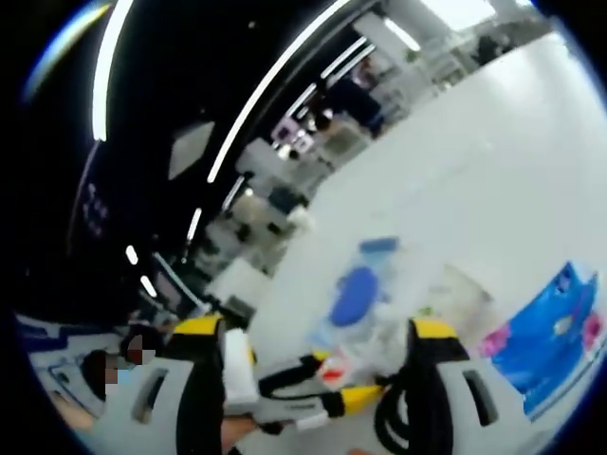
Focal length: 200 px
Which of these is closer to the viewer: the surface at column 229, row 134 or the surface at column 303, row 85? -> The surface at column 229, row 134
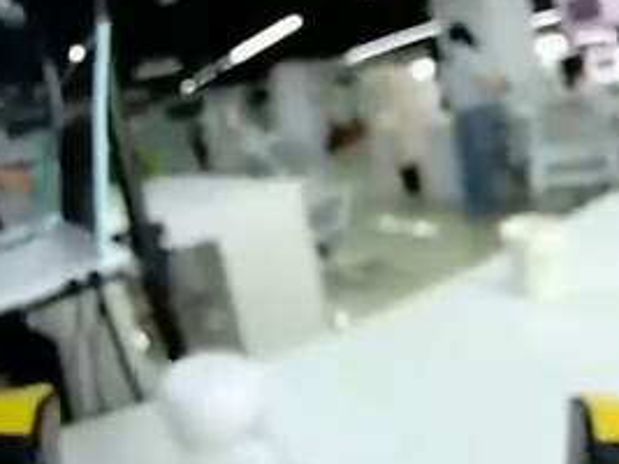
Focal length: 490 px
Which of these is closer to the viewer: the surface at column 128, row 335 or the surface at column 469, row 179? -> The surface at column 128, row 335
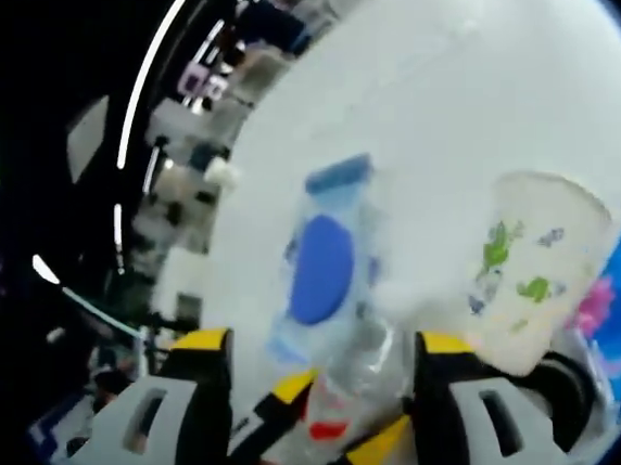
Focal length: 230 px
Which of these is closer to the viewer: the surface at column 459, row 237 or the surface at column 344, row 378? -> The surface at column 344, row 378
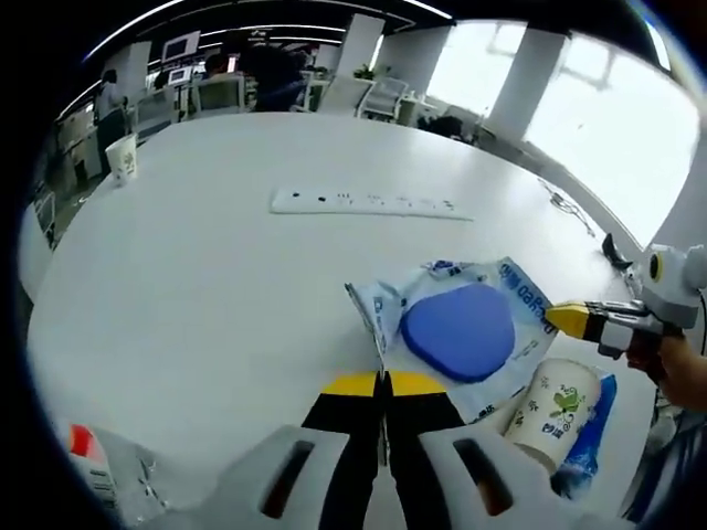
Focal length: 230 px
Which of these is closer to the viewer: the surface at column 259, row 231 or the surface at column 414, row 136? -> The surface at column 259, row 231
